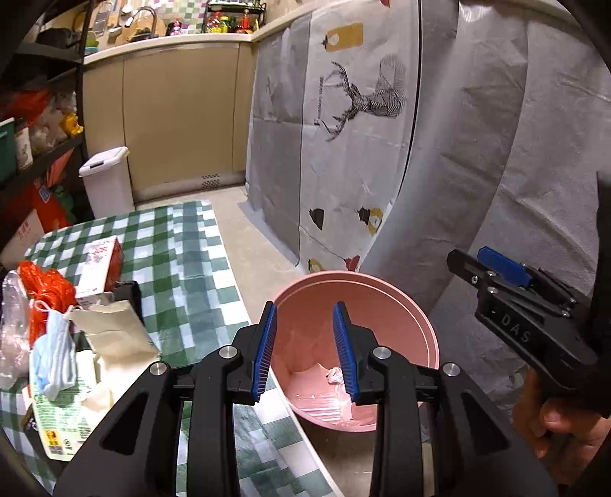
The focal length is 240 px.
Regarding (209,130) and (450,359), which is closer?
(450,359)

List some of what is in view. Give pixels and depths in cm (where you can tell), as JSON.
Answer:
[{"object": "green checked cloth", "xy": [183, 260], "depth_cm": 30.6}, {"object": "red-and-white box", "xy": [99, 267]}, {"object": "pink bin", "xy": [404, 306], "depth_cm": 34.8}, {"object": "brown paper bag", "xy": [114, 332], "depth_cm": 15.3}, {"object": "red net bag", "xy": [41, 287]}, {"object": "white lidded bin", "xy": [107, 183]}]

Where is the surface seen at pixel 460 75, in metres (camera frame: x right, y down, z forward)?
(0.201, -0.225, 0.191)

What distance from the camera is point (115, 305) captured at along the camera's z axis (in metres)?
0.148

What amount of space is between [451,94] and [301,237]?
0.574 m

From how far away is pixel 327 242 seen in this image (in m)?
0.608

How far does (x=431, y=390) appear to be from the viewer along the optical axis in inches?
2.37

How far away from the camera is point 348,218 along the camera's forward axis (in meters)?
0.517

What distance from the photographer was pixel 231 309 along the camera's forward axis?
25.7 cm

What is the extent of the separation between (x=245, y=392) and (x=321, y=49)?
604mm

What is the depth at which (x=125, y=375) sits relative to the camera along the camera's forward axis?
0.157m

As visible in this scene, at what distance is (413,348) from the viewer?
0.316m

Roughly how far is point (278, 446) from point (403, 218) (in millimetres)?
318

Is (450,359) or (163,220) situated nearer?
(450,359)

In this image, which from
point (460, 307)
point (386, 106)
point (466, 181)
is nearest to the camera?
point (466, 181)

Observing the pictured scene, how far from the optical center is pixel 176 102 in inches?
31.12

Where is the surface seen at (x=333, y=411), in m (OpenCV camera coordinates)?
(0.059, 0.349, 0.416)

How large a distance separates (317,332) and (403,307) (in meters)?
0.174
